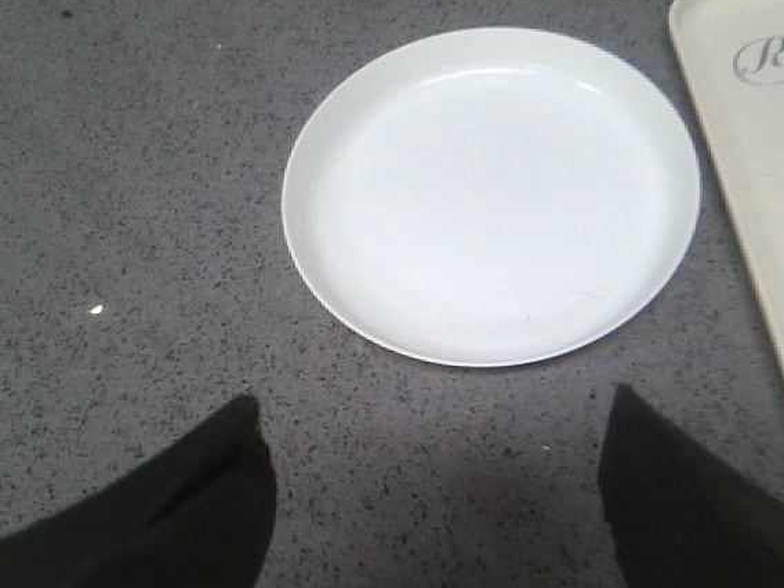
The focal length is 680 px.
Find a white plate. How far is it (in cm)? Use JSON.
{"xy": [492, 188], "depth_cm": 32.2}
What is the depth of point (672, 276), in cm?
29.0
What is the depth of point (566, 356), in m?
0.278
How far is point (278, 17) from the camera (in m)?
0.400
